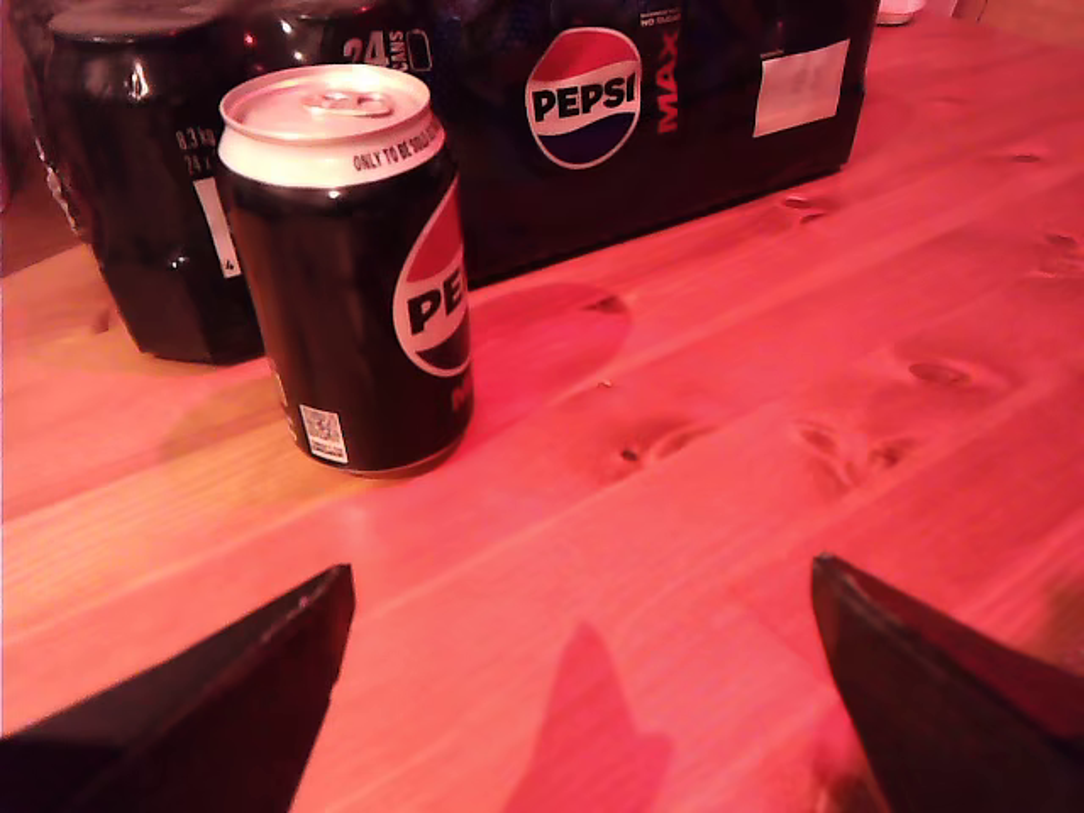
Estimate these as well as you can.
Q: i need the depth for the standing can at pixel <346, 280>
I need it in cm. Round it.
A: I'd estimate 20 centimetres.
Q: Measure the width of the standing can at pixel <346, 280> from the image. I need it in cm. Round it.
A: I'd say 6 centimetres.
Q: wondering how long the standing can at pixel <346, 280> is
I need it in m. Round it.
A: close to 0.12 metres
